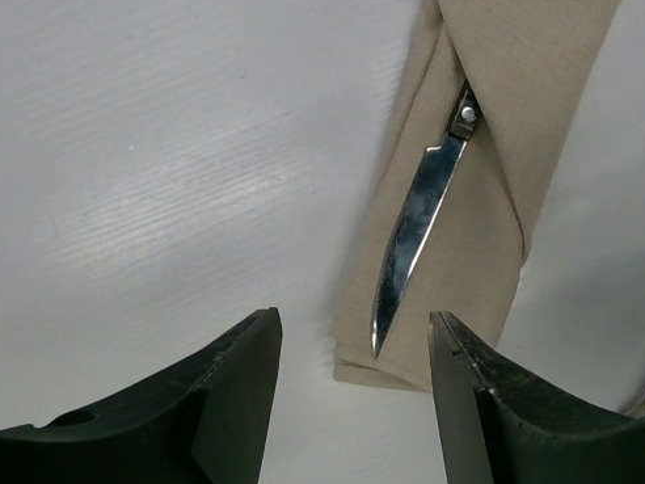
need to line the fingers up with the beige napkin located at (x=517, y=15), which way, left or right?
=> right
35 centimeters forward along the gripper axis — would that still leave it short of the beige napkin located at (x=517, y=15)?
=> no
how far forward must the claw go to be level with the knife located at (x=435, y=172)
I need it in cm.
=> 11.5 centimeters
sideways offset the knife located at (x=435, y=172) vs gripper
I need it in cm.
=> 3.7 centimeters right
